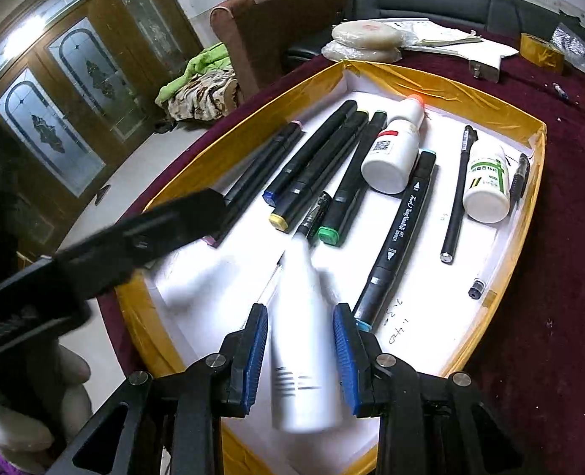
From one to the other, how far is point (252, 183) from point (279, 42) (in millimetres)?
1301

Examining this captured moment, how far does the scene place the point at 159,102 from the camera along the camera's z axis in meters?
1.90

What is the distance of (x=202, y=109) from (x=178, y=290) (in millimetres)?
1836

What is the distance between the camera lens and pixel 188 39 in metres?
2.21

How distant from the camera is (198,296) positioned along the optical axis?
0.18 m

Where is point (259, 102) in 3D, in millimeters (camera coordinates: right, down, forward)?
(-45, -182, 315)

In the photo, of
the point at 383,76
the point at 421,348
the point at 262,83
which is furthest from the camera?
the point at 262,83

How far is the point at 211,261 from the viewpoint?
0.19 metres

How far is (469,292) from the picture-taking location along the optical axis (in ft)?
0.40

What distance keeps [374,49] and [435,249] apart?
314 mm

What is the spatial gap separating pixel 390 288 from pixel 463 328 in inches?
1.95

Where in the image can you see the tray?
[536,197]

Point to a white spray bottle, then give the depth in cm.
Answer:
(301, 341), 9.2 cm

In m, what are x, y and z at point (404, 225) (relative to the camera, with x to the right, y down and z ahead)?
(0.066, -0.008, 0.144)

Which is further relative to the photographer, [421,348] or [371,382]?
[421,348]

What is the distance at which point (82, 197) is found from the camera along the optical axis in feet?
6.94

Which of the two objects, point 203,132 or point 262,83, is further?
point 203,132

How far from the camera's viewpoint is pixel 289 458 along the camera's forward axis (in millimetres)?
103

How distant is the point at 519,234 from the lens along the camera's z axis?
10.0cm
